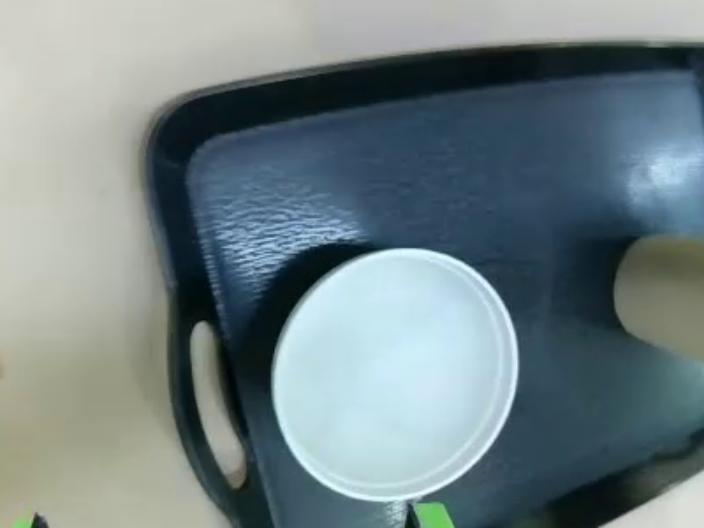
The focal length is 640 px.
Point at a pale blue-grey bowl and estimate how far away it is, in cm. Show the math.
Position in the image: (395, 372)
Edges: (395, 249), (395, 500)
Size in the image = 500 - 249 = 251 px
True size ≈ 11.2 cm
Distance from the camera = focal length * true size / size in the image = 640 * 11.2 / 251 = 28.6 cm
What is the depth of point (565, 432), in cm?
36.0
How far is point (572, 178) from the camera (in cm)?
33.0
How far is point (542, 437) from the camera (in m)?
0.357
